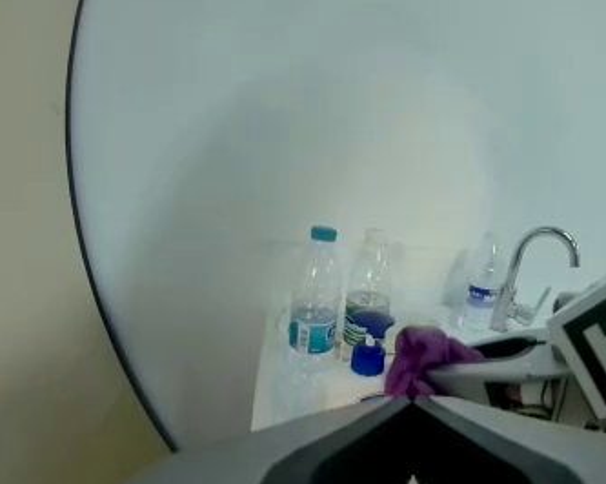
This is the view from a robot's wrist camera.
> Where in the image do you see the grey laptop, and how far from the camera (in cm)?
There isn't a grey laptop in this view.
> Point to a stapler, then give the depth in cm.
I don't see a stapler.
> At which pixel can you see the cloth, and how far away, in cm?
421,359, 19 centimetres
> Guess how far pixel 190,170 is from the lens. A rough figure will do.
Approximately 49 centimetres.
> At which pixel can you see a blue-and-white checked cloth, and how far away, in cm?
There isn't a blue-and-white checked cloth in this view.
